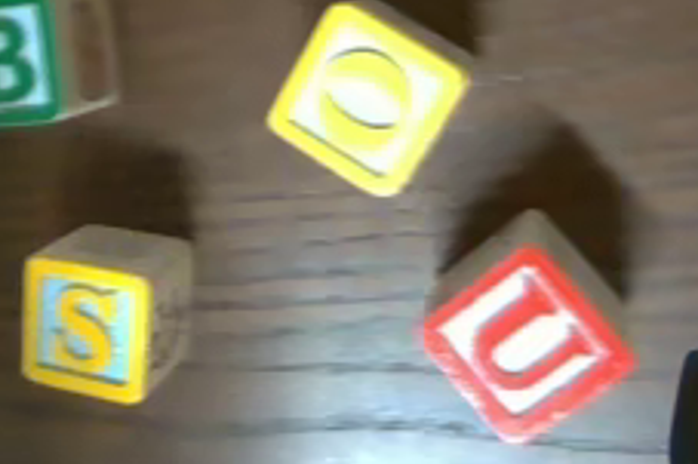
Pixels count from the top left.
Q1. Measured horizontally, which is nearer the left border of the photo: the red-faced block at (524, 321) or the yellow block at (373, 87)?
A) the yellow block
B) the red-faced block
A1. A

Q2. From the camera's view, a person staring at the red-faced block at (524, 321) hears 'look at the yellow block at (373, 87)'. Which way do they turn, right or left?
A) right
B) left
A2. B

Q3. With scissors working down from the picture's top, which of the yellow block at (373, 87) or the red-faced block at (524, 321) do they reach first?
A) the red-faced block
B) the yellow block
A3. B

